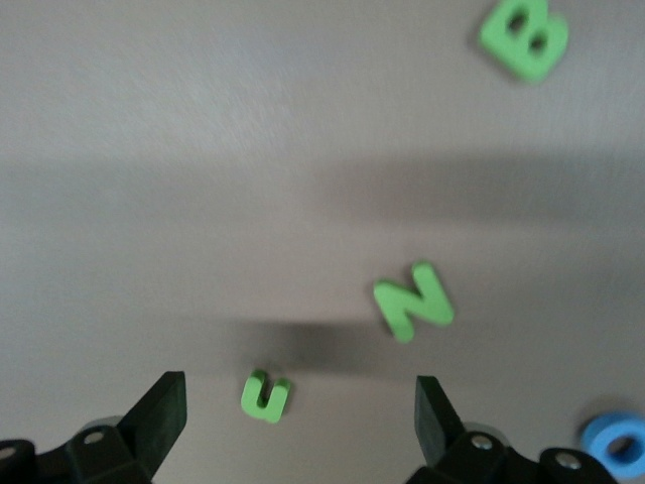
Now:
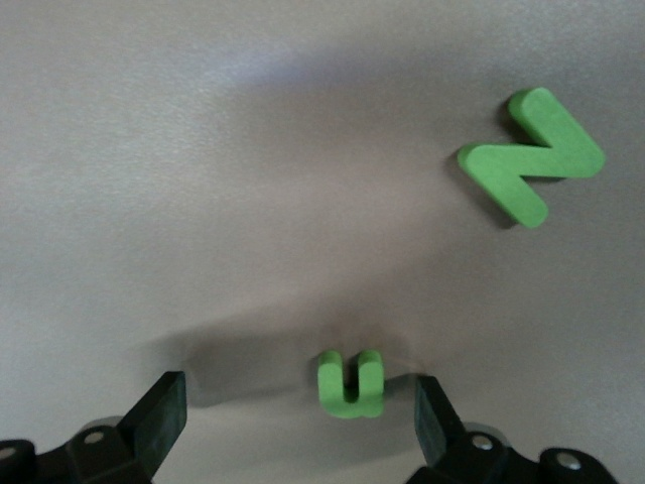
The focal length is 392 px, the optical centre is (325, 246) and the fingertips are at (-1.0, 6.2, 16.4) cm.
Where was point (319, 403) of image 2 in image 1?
[240, 402]
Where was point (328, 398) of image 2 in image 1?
[247, 400]
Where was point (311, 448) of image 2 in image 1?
[224, 429]
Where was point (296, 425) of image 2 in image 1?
[220, 411]
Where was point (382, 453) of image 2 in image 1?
[270, 448]
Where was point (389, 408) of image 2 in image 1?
[283, 421]
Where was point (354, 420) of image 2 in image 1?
[258, 420]
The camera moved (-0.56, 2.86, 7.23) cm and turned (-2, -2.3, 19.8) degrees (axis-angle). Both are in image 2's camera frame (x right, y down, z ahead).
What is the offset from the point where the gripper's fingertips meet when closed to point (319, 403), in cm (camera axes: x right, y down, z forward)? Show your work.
Match in image 1: (240, 402)
Lens distortion: small
Corrected for the turn = (240, 402) rotated by (2, 2.3, -19.8) degrees = (311, 402)
Parallax in x = 311 − 319 = -8 px, too small to triangulate
Depth by eye ≈ 14.9 cm
Right of the camera = (x − centre x) × depth / focal length = (319 − 325) × 14.9 / 392 = -0.2 cm
Down from the camera = (y − centre y) × depth / focal length = (403 − 246) × 14.9 / 392 = 6.0 cm
Offset = (right, down, depth) − fingertips = (-0.2, 6.0, 14.9) − (-1.0, 6.2, 16.4) = (0.8, -0.2, -1.5) cm
Between the fingers? yes
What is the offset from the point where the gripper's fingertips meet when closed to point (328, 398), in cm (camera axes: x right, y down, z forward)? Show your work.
Match in image 1: (247, 400)
Lens distortion: small
Corrected for the turn = (247, 400) rotated by (2, 2.3, -19.8) degrees = (317, 398)
Parallax in x = 317 − 328 = -11 px
Pixels from centre = 317 − 325 = -8 px
Depth = (focal length × move right − pixels from centre × move ahead) / parallax = (392 × (-0.56) − (-8) × 7.23) / (-11) = (-219.52 − (-57.84)) / (-11) = -161.68 / (-11) = 14.7 cm
Right of the camera = (x − centre x) × depth / focal length = (328 − 325) × 14.7 / 392 = 0.1 cm
Down from the camera = (y − centre y) × depth / focal length = (398 − 246) × 14.7 / 392 = 5.7 cm
Offset = (right, down, depth) − fingertips = (0.1, 5.7, 14.7) − (-1.0, 6.2, 16.4) = (1.1, -0.5, -1.7) cm
Between the fingers? yes
